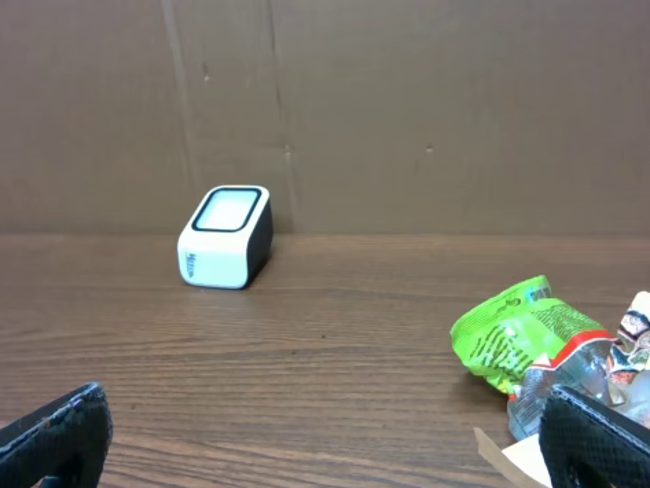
- Which one is closer to the fingertips here, the green packet seen at (527,337) or the scanner seen at (226,237)? Reply in plain English.
- The green packet is closer.
